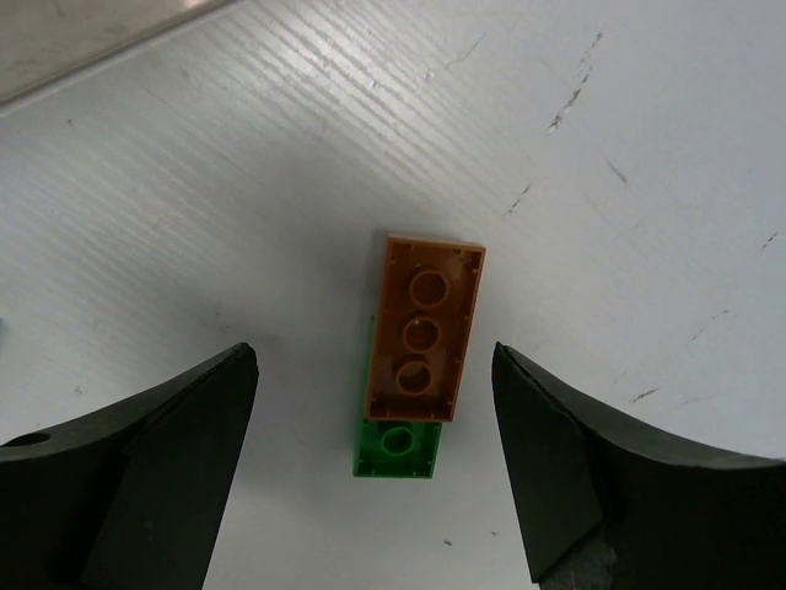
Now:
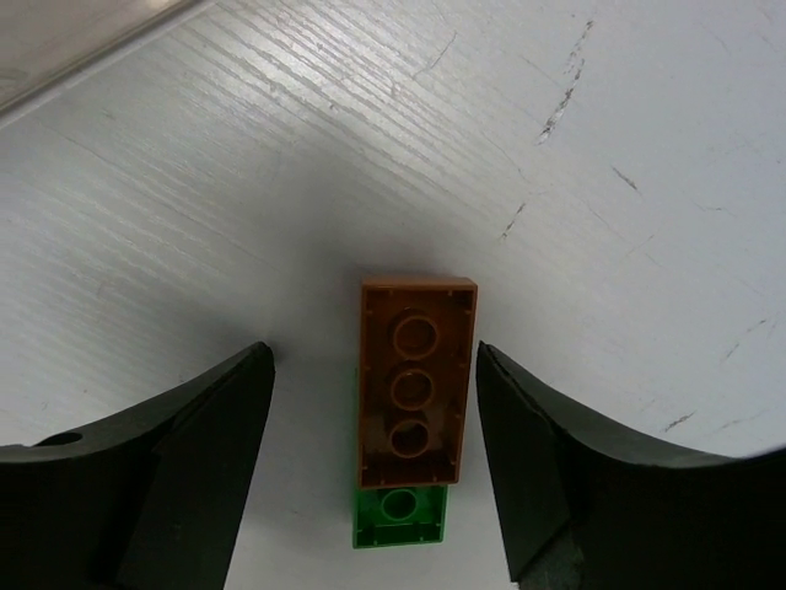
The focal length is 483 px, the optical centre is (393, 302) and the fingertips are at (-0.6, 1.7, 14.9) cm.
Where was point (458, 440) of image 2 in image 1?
[456, 382]
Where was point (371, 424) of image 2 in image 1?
[382, 363]
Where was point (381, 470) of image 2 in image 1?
[387, 404]
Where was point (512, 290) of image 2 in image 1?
[512, 261]
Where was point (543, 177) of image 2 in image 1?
[547, 164]
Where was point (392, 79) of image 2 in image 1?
[428, 66]
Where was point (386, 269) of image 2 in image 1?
[405, 230]
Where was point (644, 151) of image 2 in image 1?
[636, 150]
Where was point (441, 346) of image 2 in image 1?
[449, 299]
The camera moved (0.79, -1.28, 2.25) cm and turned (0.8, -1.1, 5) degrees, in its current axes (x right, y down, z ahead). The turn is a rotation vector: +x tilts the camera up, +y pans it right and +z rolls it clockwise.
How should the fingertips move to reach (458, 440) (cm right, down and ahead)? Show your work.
Same point in image 1: (456, 382)
Lens distortion: small
Without the rotation = (456, 382) rotated by (-0.8, 1.1, -5) degrees = (473, 383)
Shift in y = 383 − 440 = -57 px
Pixels from centre = 383 − 302 = 81 px
Depth = (focal length × move down − pixels from centre × move ahead) ÷ shift = (483 × (-1.28) − 81 × 2.25) ÷ (-57) = (-618.24 − 182.25) ÷ (-57) = -800.49 ÷ (-57) = 14.0 cm
Right of the camera = (x − centre x) × depth ÷ focal length = (458 − 393) × 14.0 ÷ 483 = 1.9 cm
Down from the camera = (y − centre y) × depth ÷ focal length = (440 − 302) × 14.0 ÷ 483 = 4.0 cm
Offset = (right, down, depth) − fingertips = (1.9, 4.0, 14.0) − (-0.6, 1.7, 14.9) = (2.5, 2.3, -0.9) cm
Between the fingers? maybe
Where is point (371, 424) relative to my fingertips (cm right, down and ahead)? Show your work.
Same point in image 1: (382, 363)
Lens distortion: small
Without the rotation = (382, 363) rotated by (-0.8, 1.1, -5) degrees = (397, 370)
Shift in y = 370 − 424 = -54 px
Pixels from centre = 370 − 302 = 68 px
Depth = (focal length × move down − pixels from centre × move ahead) ÷ shift = (483 × (-1.28) − 68 × 2.25) ÷ (-54) = (-618.24 − 153) ÷ (-54) = -771.24 ÷ (-54) = 14.3 cm
Right of the camera = (x − centre x) × depth ÷ focal length = (371 − 393) × 14.3 ÷ 483 = -0.7 cm
Down from the camera = (y − centre y) × depth ÷ focal length = (424 − 302) × 14.3 ÷ 483 = 3.6 cm
Offset = (right, down, depth) − fingertips = (-0.7, 3.6, 14.3) − (-0.6, 1.7, 14.9) = (-0.1, 1.9, -0.6) cm
Between the fingers? yes
